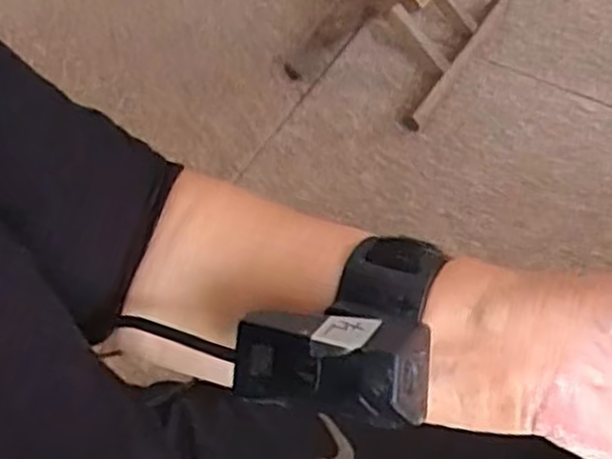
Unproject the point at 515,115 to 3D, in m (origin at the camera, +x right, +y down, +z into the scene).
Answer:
(0.314, -0.171, 1.117)

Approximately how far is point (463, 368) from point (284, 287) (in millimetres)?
77

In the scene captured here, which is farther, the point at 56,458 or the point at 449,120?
the point at 449,120

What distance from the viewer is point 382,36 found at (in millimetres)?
1183

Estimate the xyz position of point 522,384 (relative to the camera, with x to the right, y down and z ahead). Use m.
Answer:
(0.077, 0.055, 0.269)

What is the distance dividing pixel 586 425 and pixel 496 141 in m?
0.88

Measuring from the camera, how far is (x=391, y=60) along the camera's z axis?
1181 mm

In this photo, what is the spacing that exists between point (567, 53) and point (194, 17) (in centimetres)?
67.0

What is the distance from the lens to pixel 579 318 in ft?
0.86

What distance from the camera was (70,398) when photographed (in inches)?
10.37

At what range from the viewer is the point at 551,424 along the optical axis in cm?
27.2

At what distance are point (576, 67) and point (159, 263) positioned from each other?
100.8 cm

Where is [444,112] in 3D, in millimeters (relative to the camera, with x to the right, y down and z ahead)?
(209, -176, 1130)

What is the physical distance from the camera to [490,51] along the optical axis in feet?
3.92

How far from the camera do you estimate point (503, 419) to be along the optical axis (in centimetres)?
28.3

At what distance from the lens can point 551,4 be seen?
1250mm

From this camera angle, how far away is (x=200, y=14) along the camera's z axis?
1408mm

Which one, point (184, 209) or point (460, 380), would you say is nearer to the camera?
point (460, 380)

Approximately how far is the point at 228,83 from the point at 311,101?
0.588 ft

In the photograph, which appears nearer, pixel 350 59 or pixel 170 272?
pixel 170 272

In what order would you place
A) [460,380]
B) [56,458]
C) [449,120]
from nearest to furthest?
1. [56,458]
2. [460,380]
3. [449,120]

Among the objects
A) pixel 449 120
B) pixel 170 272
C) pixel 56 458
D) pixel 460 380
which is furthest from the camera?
pixel 449 120

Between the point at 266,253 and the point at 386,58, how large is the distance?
92.3 centimetres
